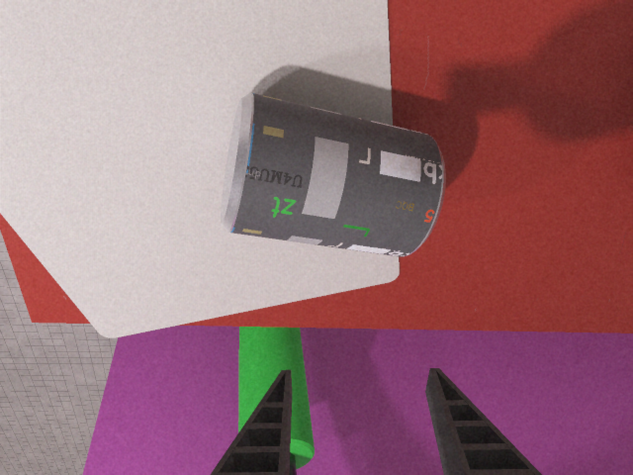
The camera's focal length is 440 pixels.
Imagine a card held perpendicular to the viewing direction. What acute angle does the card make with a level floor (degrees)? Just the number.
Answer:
41
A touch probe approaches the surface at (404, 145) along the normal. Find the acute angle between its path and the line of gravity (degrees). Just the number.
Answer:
73
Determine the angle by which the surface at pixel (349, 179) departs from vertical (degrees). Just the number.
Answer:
57
